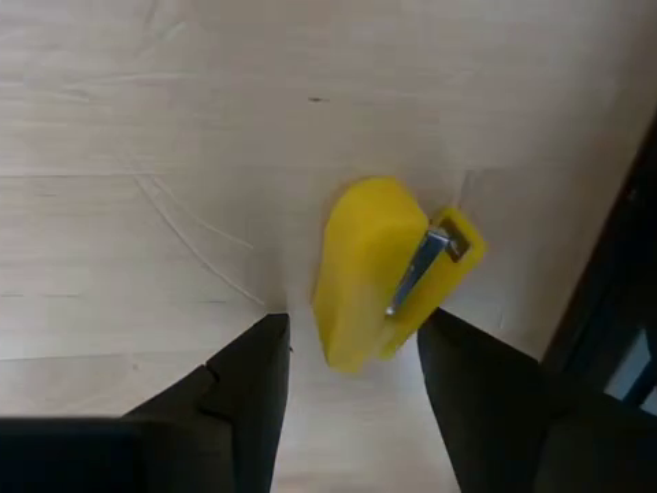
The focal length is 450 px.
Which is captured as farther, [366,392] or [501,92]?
[366,392]

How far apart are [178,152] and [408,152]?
43mm

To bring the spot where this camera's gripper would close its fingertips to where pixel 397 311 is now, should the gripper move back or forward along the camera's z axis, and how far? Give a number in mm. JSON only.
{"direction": "back", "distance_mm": 20}

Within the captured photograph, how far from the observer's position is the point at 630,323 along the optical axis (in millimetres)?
104

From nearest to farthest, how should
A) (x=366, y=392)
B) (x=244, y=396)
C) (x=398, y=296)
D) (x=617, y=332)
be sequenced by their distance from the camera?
(x=244, y=396), (x=398, y=296), (x=617, y=332), (x=366, y=392)

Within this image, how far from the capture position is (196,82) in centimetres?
7.3

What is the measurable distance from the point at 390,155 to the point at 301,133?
1.8cm

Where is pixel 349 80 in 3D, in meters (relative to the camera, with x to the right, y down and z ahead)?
(0.004, -0.028, 0.076)

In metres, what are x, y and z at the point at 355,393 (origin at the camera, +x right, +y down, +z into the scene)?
(0.008, 0.043, 0.130)

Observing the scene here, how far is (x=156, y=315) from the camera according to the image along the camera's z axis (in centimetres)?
10.2

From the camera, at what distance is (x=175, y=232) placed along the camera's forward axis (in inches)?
3.52

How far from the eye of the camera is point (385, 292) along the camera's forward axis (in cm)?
8.3

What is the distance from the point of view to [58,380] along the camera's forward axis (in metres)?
0.11

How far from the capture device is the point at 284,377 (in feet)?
0.30

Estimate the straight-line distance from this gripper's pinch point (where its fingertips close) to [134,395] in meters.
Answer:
0.06

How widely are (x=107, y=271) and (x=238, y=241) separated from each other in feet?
0.10

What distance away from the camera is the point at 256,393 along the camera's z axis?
0.07 metres

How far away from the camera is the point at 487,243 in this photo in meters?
0.10

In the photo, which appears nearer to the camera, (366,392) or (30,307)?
(30,307)

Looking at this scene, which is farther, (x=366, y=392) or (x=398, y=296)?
(x=366, y=392)

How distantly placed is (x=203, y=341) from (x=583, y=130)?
0.312 ft

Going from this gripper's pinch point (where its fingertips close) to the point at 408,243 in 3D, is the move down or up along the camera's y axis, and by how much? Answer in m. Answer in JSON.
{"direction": "up", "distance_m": 0.020}

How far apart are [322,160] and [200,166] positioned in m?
0.02

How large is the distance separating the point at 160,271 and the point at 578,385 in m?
0.08

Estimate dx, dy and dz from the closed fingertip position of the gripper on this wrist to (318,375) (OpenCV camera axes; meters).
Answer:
(-0.009, 0.017, 0.013)

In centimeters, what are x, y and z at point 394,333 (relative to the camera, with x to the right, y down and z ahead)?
(1.4, 1.8, 9.3)

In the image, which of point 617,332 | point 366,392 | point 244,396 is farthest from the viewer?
point 366,392
